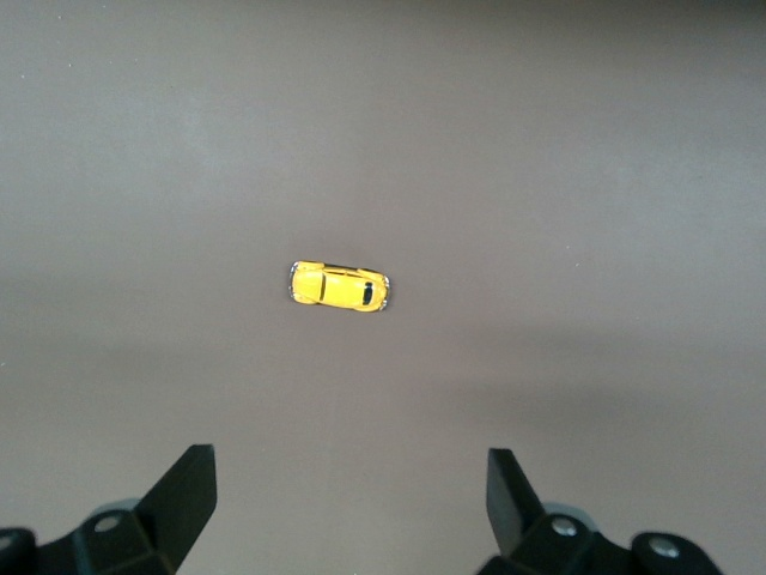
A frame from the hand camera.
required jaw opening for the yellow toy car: 4.4 cm
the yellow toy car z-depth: 50.7 cm
